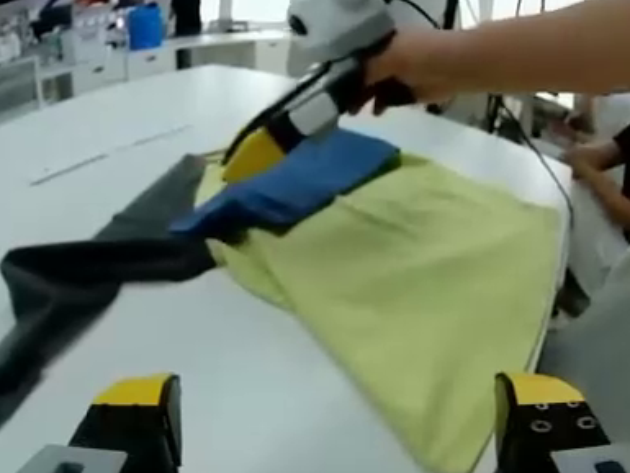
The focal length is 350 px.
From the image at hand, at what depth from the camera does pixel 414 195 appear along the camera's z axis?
38.0cm

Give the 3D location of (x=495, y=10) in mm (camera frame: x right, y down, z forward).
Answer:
(2220, -2861, 3258)

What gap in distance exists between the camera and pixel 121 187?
14.33 inches

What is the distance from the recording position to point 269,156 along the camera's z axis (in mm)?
227

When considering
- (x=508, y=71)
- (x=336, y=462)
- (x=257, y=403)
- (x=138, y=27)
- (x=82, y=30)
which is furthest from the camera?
(x=138, y=27)

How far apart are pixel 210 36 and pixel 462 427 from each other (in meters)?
3.524

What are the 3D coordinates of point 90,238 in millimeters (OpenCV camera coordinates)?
(-216, 2, 284)

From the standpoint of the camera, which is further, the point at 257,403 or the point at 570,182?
the point at 570,182

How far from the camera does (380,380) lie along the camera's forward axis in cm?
18.7

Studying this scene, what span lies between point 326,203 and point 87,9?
21.199 feet

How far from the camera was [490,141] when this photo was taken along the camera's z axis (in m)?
0.589

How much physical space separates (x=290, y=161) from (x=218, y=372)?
286 mm

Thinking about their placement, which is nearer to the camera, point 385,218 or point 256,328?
point 256,328

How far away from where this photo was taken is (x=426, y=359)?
0.200 meters

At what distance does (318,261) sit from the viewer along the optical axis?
0.277 meters

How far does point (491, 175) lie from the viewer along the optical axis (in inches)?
17.69

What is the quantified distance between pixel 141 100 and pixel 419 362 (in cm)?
79.4

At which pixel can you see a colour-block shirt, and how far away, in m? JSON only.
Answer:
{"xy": [370, 257], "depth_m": 0.283}
